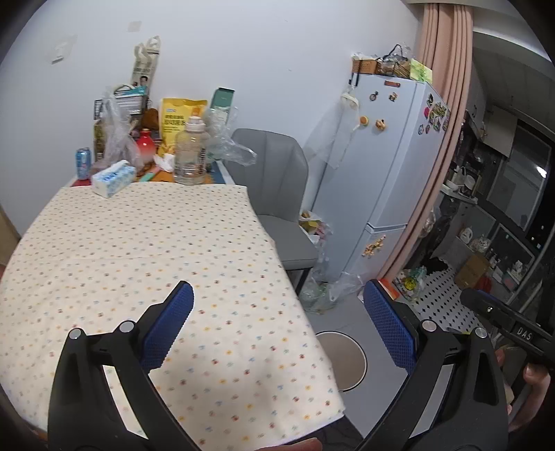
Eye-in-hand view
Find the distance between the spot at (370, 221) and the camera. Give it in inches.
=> 44.2 in
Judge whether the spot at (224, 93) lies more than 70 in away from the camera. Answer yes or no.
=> no
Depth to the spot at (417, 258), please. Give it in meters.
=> 1.681 m
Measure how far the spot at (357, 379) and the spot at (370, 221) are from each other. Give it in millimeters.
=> 830 mm
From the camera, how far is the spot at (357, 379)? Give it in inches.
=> 21.7 in
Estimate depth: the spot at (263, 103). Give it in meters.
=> 1.057 m
